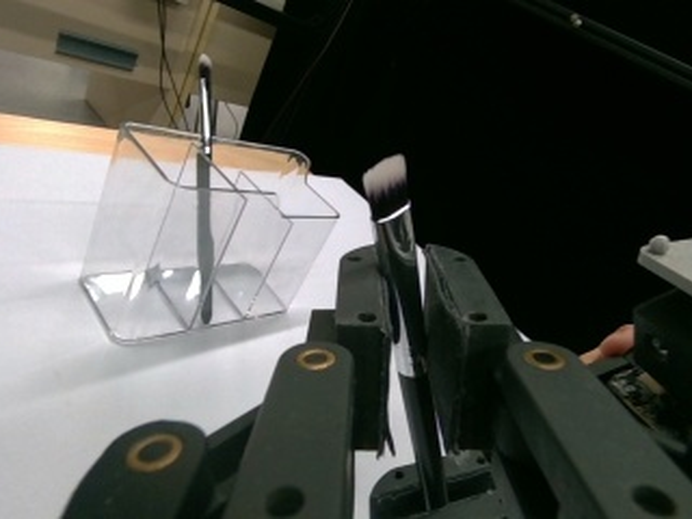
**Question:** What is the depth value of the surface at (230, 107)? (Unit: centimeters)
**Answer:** I'd say 174.0 cm.

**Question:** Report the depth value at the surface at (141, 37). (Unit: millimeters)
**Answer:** About 1377 mm.

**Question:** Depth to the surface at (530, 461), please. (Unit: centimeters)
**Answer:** It's roughly 6.9 cm from the lens.

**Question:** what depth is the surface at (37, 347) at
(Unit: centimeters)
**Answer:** I'd estimate 22.6 cm.

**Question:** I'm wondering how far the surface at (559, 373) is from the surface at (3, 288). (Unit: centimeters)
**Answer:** Around 27.5 cm, point to point.

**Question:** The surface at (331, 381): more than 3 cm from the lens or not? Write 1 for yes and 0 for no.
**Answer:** 1

